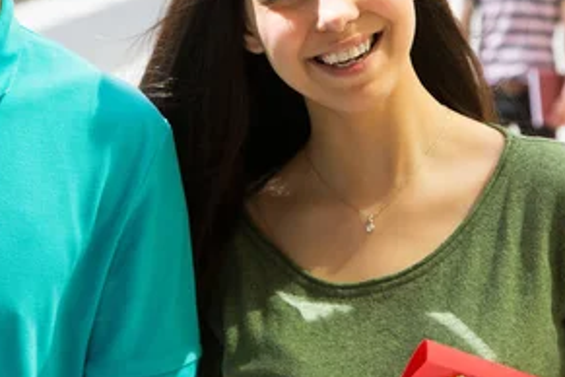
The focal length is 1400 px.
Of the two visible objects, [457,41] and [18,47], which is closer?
[18,47]

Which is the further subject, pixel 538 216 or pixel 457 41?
pixel 457 41

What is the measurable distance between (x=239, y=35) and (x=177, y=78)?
13cm

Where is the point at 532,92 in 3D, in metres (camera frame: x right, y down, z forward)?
(1.32, -0.51, 7.40)

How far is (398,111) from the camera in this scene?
2.27m

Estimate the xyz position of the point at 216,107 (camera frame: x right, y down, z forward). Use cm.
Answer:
(-11, -14, 238)

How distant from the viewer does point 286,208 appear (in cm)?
231

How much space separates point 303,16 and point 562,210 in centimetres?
48

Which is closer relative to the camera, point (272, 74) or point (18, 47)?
point (18, 47)

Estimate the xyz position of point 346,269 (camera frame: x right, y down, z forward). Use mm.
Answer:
(98, 123, 2157)

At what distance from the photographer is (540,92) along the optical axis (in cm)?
735

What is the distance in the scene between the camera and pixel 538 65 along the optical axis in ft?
25.3

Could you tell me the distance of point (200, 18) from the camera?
2345 mm

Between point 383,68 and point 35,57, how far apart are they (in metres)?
0.53

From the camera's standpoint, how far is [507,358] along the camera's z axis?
2.06m

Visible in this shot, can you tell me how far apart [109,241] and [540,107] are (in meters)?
5.62

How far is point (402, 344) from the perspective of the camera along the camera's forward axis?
2062 mm

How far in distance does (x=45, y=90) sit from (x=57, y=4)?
2080 centimetres

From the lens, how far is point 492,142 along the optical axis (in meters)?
2.25

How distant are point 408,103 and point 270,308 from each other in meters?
0.42

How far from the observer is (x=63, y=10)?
21.1 meters
